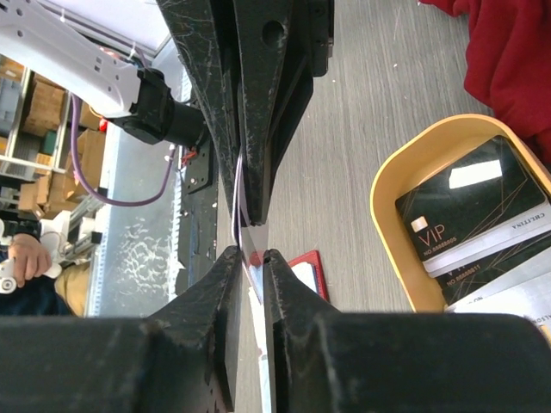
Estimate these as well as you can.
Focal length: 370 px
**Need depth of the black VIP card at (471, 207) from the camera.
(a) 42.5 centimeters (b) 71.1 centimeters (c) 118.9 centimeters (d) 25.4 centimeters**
(d) 25.4 centimeters

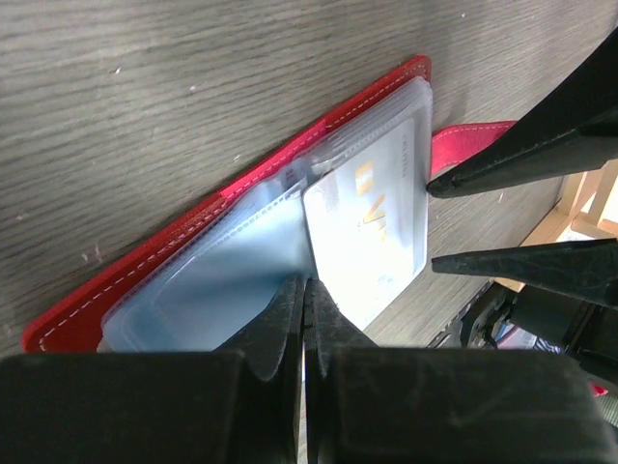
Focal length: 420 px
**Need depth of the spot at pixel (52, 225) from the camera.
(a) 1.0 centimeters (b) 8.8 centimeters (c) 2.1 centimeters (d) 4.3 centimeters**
(b) 8.8 centimeters

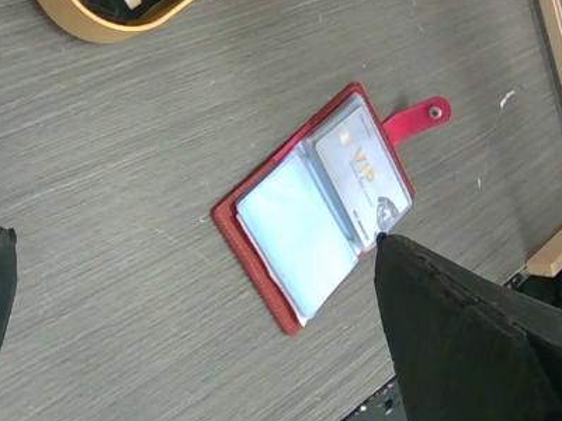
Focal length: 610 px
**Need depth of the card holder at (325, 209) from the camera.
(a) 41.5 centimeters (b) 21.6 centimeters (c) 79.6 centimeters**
(a) 41.5 centimeters

